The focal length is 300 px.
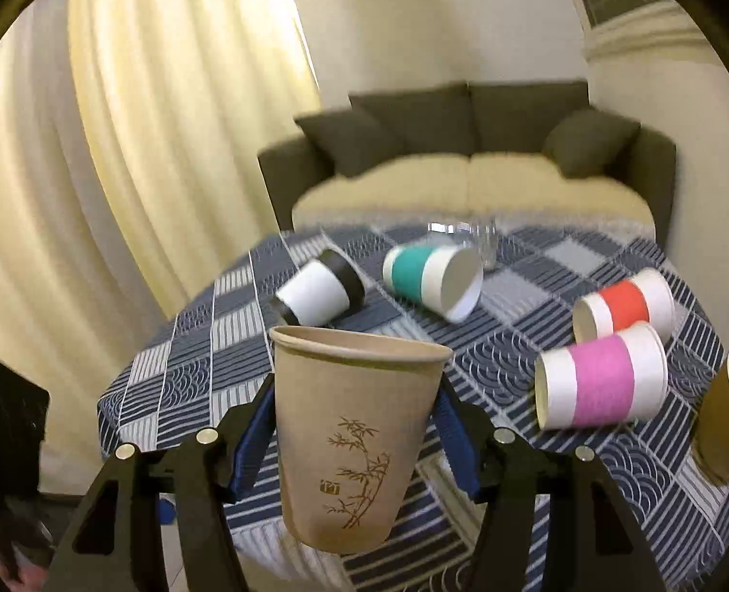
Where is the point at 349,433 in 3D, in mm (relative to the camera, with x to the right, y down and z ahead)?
(-4, 41, 81)

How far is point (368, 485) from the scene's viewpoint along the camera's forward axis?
8.4cm

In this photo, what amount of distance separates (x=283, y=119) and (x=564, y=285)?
1422 mm

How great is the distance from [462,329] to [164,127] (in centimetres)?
105.2

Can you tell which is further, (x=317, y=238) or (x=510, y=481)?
(x=317, y=238)

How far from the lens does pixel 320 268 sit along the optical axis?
0.307 meters

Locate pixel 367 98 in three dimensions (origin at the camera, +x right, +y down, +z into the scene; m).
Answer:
(0.023, -0.886, 1.113)

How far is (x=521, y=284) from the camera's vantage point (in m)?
0.316

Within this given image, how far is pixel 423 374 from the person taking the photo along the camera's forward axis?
0.087 metres

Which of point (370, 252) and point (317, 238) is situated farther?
point (317, 238)

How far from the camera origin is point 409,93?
106.9 centimetres

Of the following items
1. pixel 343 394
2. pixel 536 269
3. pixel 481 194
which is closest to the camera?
pixel 343 394

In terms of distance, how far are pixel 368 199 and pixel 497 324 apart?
0.655 metres

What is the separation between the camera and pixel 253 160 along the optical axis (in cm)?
110.7

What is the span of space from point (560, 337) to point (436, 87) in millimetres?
1260

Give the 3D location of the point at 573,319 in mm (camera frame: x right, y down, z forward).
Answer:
(200, 21, 231)

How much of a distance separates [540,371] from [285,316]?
0.234 meters

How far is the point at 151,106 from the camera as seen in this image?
2.056ft

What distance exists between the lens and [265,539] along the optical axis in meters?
0.142

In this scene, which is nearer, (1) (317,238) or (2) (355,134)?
(1) (317,238)

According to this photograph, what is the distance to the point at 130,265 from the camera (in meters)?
0.616

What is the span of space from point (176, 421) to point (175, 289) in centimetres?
74.9

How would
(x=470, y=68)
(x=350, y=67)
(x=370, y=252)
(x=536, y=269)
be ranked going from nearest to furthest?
(x=536, y=269)
(x=370, y=252)
(x=470, y=68)
(x=350, y=67)
